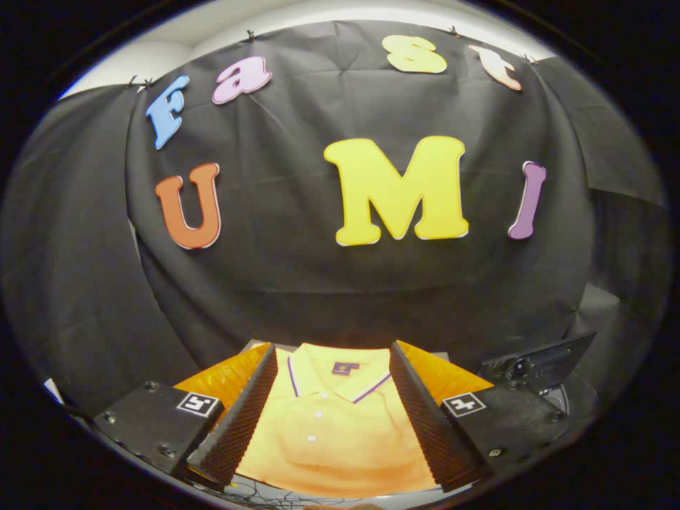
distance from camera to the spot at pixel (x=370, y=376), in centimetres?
That's 30.7 centimetres.
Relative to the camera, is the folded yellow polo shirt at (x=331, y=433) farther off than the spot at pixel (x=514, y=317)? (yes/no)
no
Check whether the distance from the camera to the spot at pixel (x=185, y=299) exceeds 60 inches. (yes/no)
no
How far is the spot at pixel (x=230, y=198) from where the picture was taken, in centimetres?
Close to 58.8 centimetres.
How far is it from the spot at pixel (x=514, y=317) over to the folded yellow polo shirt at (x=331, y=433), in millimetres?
840 millimetres or so.
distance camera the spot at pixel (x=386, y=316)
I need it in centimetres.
About 69.5 centimetres.
